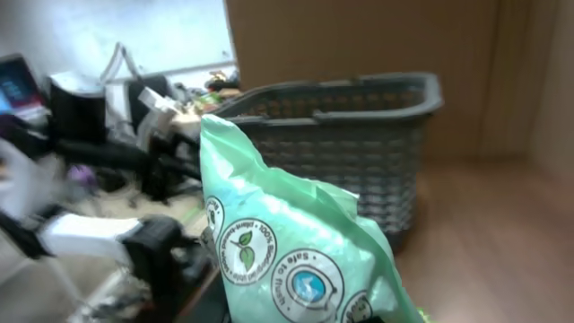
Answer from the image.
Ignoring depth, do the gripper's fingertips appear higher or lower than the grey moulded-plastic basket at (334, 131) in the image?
lower

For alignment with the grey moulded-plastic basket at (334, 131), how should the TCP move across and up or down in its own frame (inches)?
right by 2.9 inches and down by 3.0 inches

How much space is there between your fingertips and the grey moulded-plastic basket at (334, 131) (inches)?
14.8 inches

